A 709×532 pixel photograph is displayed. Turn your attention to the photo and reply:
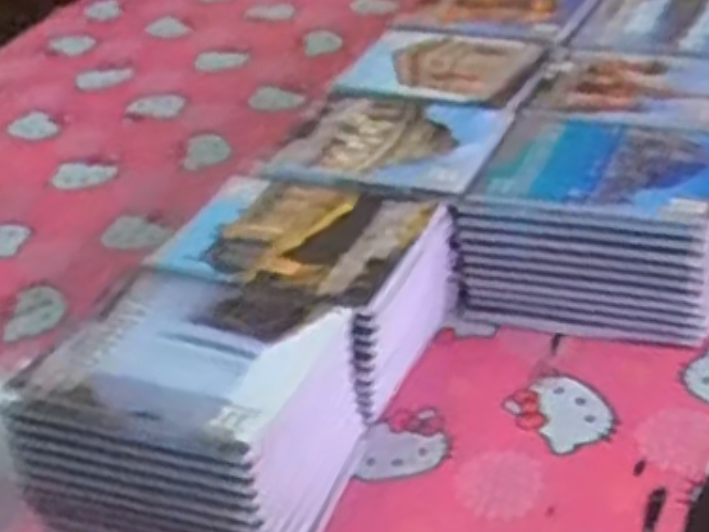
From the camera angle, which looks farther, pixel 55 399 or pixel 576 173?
pixel 576 173

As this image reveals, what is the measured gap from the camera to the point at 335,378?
81.7cm

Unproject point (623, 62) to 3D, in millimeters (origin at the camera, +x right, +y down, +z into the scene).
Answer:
(275, -208, 1132)

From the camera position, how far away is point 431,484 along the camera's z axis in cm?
82.7

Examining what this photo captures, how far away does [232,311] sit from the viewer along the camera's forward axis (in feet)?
2.695

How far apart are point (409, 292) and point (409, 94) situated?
24.0 centimetres

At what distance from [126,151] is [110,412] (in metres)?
0.682

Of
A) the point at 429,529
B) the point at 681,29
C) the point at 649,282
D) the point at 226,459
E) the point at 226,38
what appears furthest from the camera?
the point at 226,38

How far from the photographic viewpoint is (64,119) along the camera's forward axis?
148.1 cm

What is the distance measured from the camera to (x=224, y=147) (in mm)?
1338

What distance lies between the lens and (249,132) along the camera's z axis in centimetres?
134.1

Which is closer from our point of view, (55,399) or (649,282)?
(55,399)

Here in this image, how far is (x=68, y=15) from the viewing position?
179.7 cm

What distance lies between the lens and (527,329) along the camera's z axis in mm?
959

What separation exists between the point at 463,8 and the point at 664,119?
1.168 ft

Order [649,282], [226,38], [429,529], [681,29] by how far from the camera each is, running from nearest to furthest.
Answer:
1. [429,529]
2. [649,282]
3. [681,29]
4. [226,38]

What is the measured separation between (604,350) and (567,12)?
0.452m

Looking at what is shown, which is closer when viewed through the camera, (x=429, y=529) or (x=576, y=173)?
(x=429, y=529)

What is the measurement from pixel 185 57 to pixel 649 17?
0.667 meters

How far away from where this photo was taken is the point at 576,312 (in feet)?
3.114

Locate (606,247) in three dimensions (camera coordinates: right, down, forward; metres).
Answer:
(0.209, -0.016, 0.923)

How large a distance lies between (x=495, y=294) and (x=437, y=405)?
123 millimetres

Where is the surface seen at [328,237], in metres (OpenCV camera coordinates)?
(-0.021, -0.023, 0.900)
